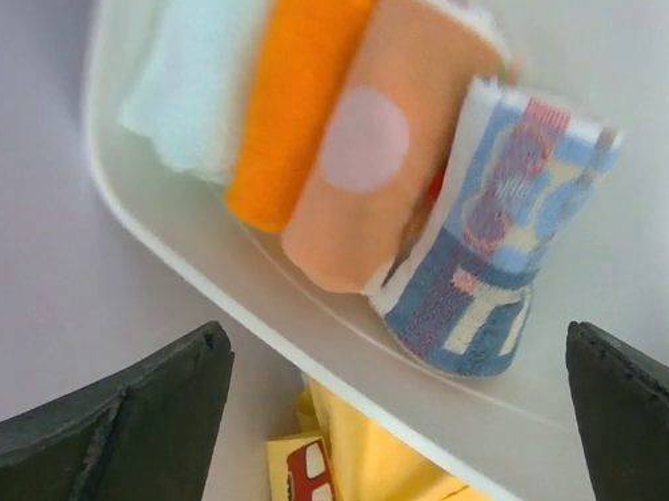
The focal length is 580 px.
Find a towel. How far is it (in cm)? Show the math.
Pixel: (432, 44)
Edge pixels: (335, 111), (440, 168)
Size in pixels = √((440 - 335)² + (168 - 111)²) = 119 px
Actual size ≈ 5.2 cm
Depth = focal length × actual size / size in pixels = 580 × 5.2 / 119 = 25.3 cm
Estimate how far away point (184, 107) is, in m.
0.298
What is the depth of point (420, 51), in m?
0.233
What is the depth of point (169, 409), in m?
0.110
